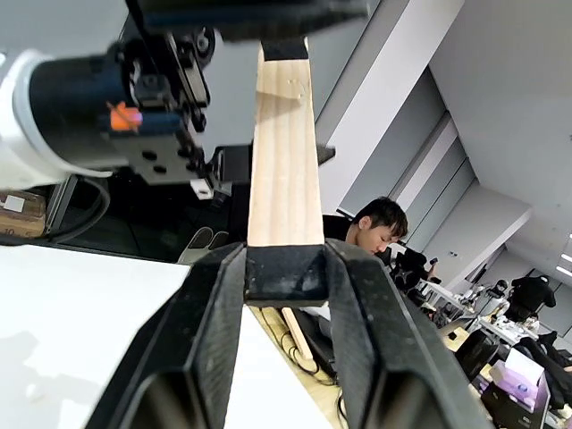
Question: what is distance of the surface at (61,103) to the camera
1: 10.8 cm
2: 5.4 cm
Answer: 1

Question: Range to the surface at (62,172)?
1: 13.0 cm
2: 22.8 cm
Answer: 1

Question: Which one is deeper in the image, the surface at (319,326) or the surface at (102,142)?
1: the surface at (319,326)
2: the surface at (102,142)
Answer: 1

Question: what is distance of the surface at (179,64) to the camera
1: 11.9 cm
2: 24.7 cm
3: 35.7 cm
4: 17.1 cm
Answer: 1

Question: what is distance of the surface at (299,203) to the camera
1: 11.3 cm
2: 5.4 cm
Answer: 1

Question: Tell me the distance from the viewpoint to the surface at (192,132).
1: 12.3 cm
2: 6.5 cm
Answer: 1

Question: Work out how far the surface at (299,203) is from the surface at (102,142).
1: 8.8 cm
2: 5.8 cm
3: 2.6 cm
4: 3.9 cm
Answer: 1

